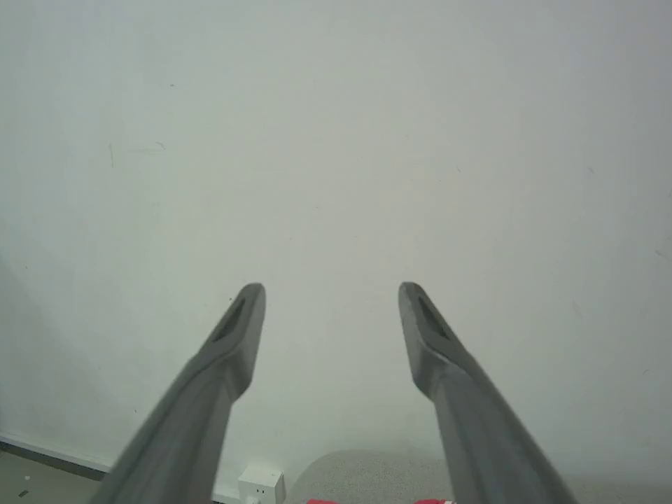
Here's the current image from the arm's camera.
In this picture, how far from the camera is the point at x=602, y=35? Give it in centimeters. 43.8
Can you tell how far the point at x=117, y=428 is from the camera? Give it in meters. 0.895
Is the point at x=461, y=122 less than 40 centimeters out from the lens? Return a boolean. False
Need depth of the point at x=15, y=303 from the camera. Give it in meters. 0.898
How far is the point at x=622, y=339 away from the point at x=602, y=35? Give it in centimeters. 44.8
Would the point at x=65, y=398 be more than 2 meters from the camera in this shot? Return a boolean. False
